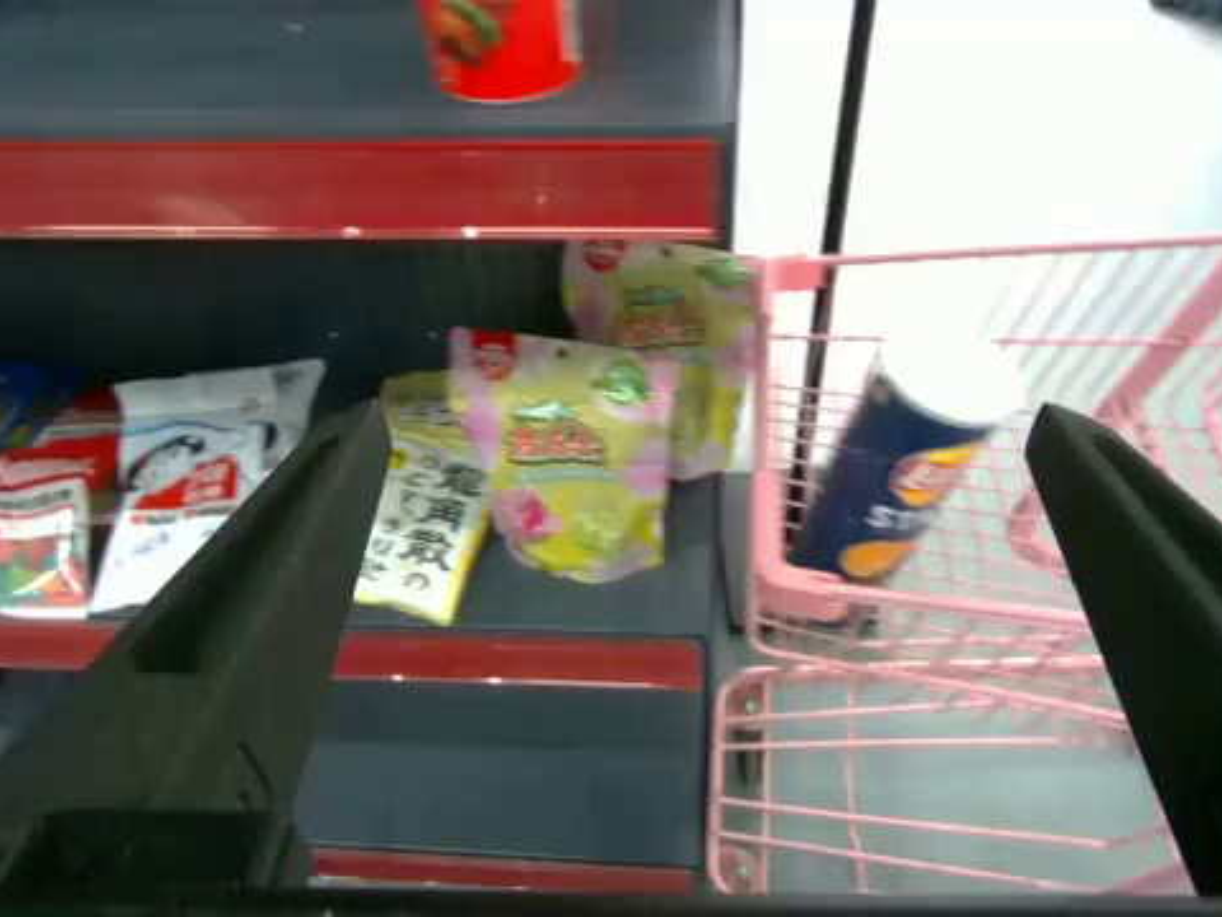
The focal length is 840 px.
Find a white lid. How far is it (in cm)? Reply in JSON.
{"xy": [953, 373], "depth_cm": 41.1}
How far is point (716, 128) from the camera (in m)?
0.350
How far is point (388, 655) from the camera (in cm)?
68.0
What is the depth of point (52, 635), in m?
0.692
